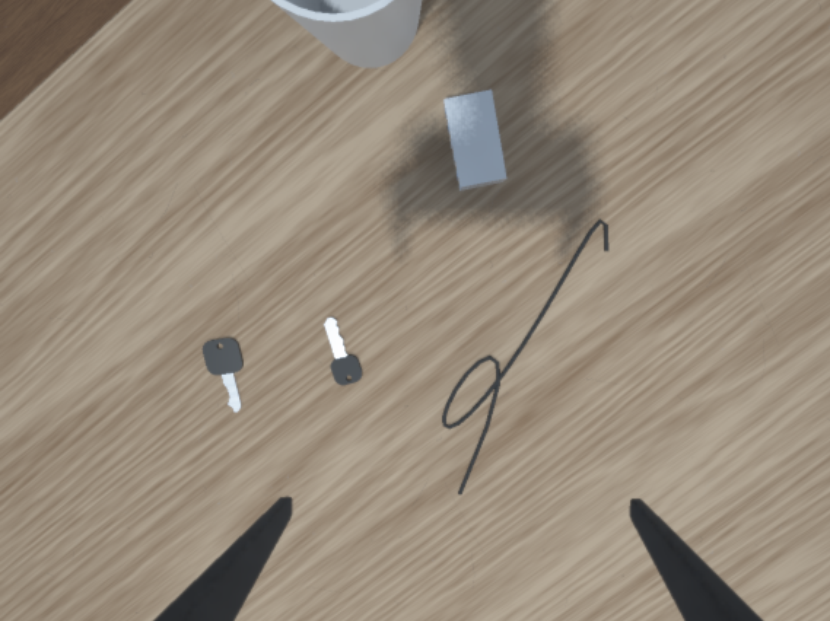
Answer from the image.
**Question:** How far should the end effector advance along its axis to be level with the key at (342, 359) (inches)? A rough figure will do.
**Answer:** 9

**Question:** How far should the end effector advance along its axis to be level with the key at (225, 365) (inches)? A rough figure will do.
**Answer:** 9

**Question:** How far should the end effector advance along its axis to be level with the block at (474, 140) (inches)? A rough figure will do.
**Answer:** 8

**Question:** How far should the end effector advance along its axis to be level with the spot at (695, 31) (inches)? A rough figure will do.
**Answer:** 9

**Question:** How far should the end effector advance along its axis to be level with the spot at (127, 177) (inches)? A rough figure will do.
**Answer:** 9

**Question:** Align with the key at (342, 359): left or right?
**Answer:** left

